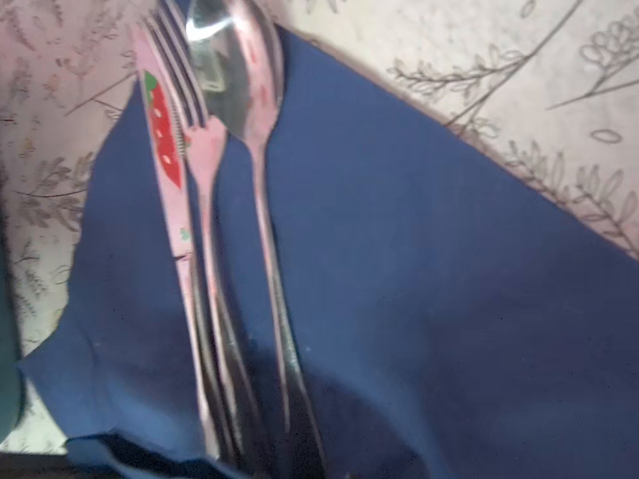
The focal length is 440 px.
Report the point-to-point distance between the surface at 282,302 and the surface at 447,145.
1) 0.035 metres
2) 0.069 metres
-> 2
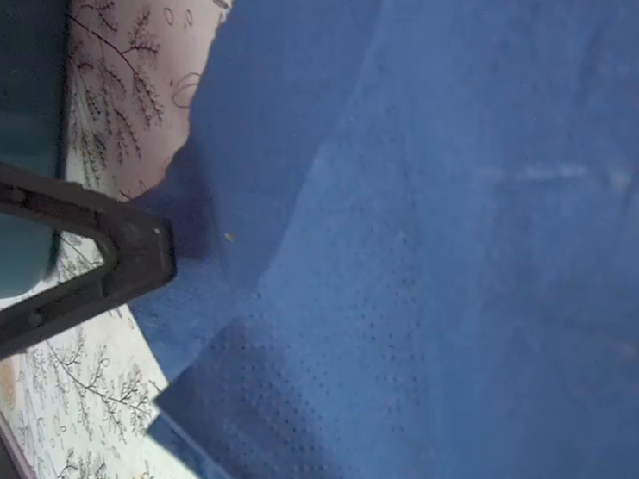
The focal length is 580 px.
Report the point-to-point distance between the surface at 48,373 and the surface at 97,9.
1) 0.616 metres
2) 1.200 metres
3) 0.317 metres
4) 0.163 metres
-> 4
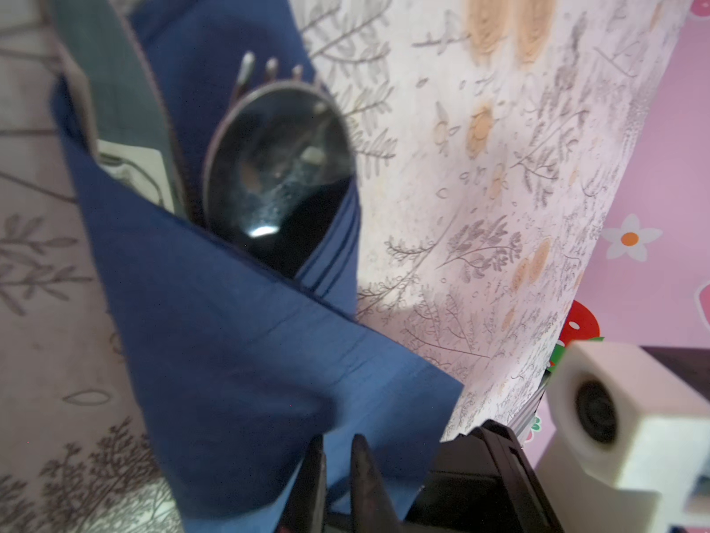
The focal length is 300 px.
Report the point-to-point distance between the surface at 401,260 and the surface at 513,415.
1) 0.426 metres
2) 0.664 metres
-> 1
